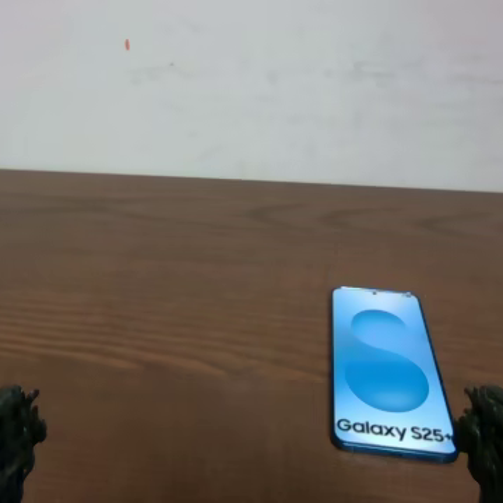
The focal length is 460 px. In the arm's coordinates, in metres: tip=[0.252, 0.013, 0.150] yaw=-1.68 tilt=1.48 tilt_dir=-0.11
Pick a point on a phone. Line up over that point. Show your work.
Phone: at (391, 419)
Spot straight below the gripper: below the picture
Gap right in the picture ≈ 0.095 m
Gap up in the picture ≈ 0.122 m
Picture right, in the arm's axes = (cos(yaw), sin(yaw)) = (cos(-1.68), sin(-1.68)) = (-0.109, -0.994)
Picture up, in the arm's axes = (-sin(yaw), cos(yaw)) = (0.994, -0.109)
Move = gap right × picture right + gap up × picture up = 0.095 × (-0.109, -0.994) + 0.122 × (0.994, -0.109) = (0.111, -0.108) m
Target = tip + move = (0.252, 0.013) + (0.111, -0.108) = (0.363, -0.095) m
Distance to move = √(0.111² + (-0.108)²) = 0.155 m
Lined up before the move (within 0.02 m)? 0.155 ≥ 0.02, so no
